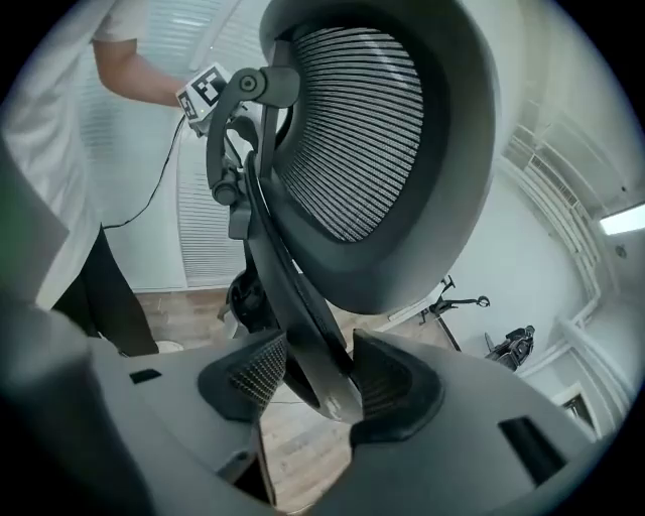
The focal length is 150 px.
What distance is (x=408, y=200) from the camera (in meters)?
0.075

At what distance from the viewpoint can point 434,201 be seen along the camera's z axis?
0.221 ft

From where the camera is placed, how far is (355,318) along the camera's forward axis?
1.553 metres

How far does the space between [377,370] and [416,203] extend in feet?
0.323

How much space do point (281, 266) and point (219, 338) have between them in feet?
3.679

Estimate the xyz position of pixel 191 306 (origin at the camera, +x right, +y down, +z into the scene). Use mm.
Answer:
(-906, 359, 830)

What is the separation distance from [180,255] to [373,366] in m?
1.044

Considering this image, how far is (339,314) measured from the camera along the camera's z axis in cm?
147.5

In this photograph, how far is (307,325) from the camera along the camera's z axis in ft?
0.341

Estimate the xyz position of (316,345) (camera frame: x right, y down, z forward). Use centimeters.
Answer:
(-0.4, 6.6, 10.1)

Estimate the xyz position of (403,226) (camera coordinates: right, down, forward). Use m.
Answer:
(0.045, -0.016, 0.079)

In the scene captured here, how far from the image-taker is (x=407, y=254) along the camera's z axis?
3.30 inches

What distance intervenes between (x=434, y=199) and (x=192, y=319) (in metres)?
1.273

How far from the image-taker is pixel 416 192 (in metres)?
0.071

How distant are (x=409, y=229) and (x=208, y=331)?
122.1 cm

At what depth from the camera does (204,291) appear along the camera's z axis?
3.057ft

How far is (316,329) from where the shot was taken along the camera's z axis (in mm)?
102
